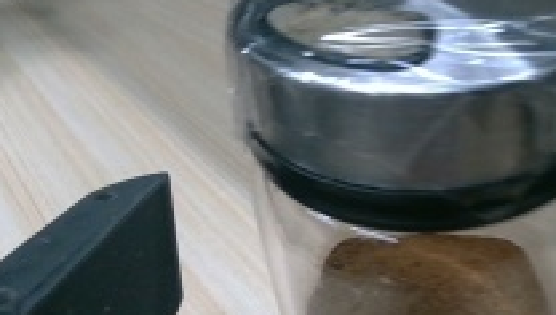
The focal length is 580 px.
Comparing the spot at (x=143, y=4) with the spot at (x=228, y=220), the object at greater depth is the spot at (x=143, y=4).
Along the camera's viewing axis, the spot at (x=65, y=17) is 16 inches out.
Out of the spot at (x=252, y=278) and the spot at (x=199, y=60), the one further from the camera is the spot at (x=199, y=60).
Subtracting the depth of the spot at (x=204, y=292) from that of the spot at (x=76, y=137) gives 3 inches.
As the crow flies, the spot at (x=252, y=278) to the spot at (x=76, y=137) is 5 inches.
